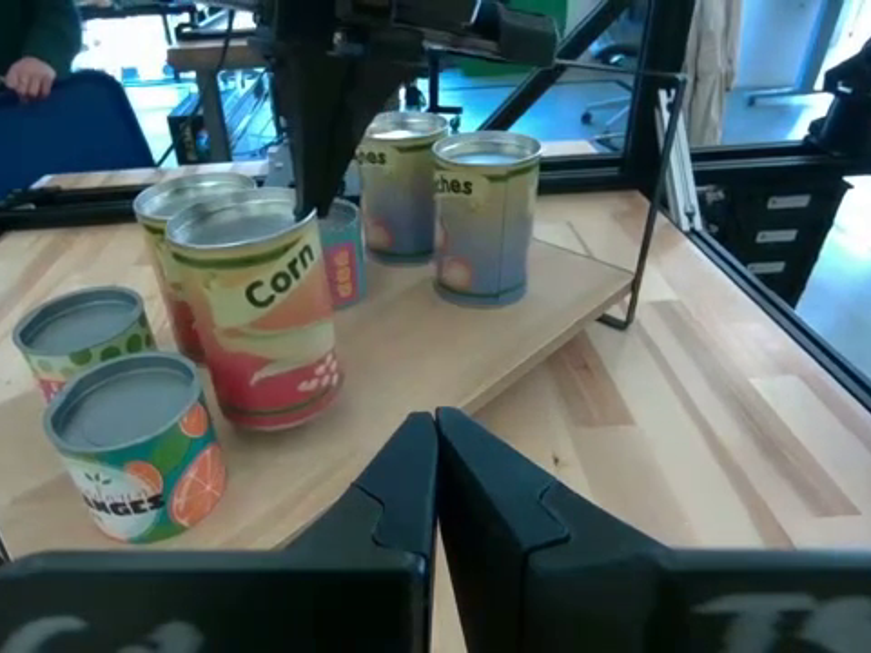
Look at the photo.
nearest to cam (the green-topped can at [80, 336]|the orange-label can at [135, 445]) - the orange-label can
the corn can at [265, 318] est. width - 6.8 centimeters
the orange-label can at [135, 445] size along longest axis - 8.6 centimeters
